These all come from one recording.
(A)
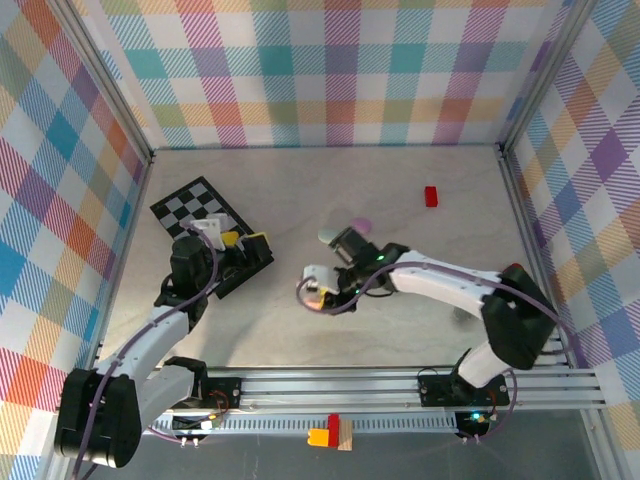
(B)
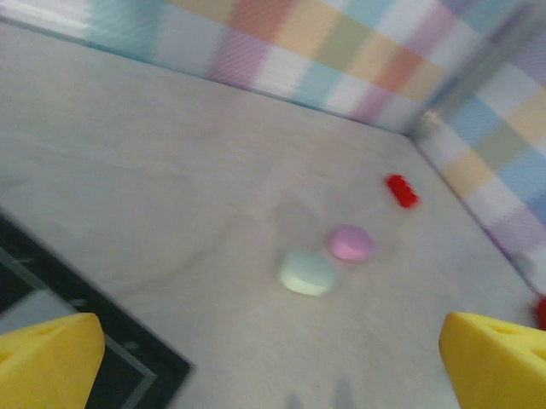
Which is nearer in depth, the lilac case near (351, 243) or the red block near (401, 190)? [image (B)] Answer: Out of the lilac case near (351, 243) and the red block near (401, 190), closest to the camera is the lilac case.
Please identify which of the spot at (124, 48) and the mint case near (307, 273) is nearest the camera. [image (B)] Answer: Of the spot at (124, 48) and the mint case near (307, 273), the one in front from the camera's view is the mint case near (307, 273).
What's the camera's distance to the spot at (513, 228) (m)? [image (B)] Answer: The distance from the camera to the spot at (513, 228) comes out to 0.723m.
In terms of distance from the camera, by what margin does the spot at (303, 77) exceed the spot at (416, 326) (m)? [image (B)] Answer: With the spot at (416, 326) set to zero depth, the spot at (303, 77) sits at 0.230m.
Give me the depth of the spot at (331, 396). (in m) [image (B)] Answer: The photo places the spot at (331, 396) at a depth of 0.280m.
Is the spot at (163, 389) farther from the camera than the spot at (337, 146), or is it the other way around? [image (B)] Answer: Of the spot at (163, 389) and the spot at (337, 146), the more distant from the viewpoint is the spot at (337, 146).
